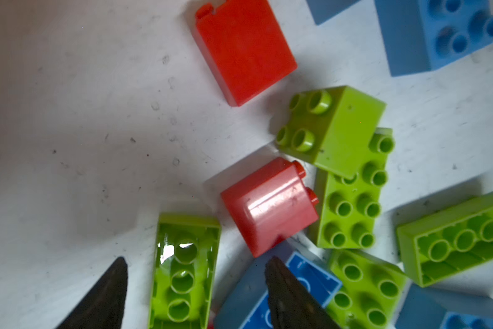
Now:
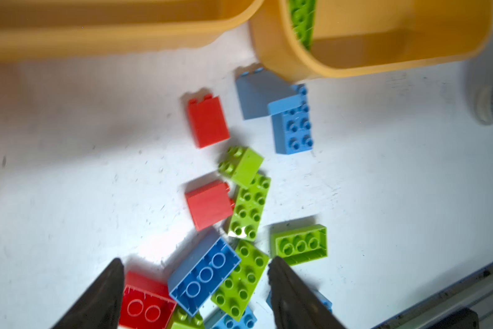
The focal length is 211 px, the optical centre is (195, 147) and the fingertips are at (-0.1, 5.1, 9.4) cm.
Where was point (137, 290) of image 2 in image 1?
out of view
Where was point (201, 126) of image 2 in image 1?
[231, 58]
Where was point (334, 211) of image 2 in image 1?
out of view
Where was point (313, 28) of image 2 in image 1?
out of view
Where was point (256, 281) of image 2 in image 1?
[387, 321]
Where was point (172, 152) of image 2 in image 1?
[189, 125]
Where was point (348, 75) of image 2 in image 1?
out of view
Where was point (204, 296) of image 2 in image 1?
out of view
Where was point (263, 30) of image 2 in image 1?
out of view
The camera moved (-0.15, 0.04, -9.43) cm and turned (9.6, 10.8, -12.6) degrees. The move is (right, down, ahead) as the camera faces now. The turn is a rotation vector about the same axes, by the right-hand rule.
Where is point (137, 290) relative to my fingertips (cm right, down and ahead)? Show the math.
Same point in image 1: out of view, so can't triangulate
Estimated depth ≈ 17.6 cm
Right of the camera ≈ -4.9 cm
Down from the camera ≈ 11.2 cm
From the fingertips = (right, down, depth) − fingertips = (-4.9, 11.2, 17.6) − (-0.1, 5.1, 9.4) = (-4.8, 6.1, 8.2) cm
Between the fingers? no
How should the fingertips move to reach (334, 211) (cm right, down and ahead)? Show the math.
Same point in image 1: out of view, so can't triangulate
Estimated depth ≈ 24.9 cm
Right of the camera ≈ 16.5 cm
Down from the camera ≈ 7.2 cm
From the fingertips = (right, down, depth) − fingertips = (16.5, 7.2, 24.9) − (-0.1, 5.1, 9.4) = (16.6, 2.1, 15.5) cm
Between the fingers? no
